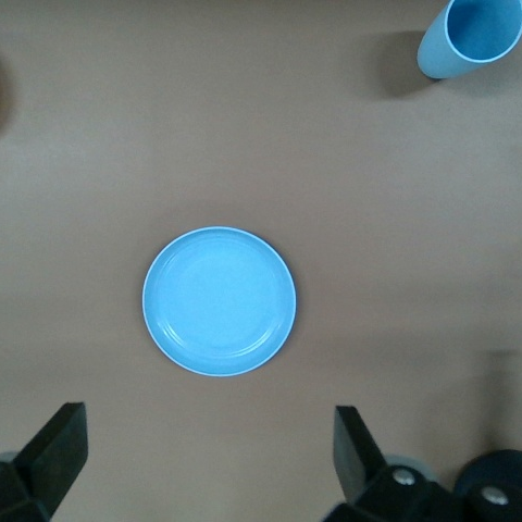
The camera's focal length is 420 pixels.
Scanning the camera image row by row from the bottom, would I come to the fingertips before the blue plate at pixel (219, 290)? yes
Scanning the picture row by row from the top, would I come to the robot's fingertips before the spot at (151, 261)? no
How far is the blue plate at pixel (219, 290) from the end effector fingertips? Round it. 0.40 m
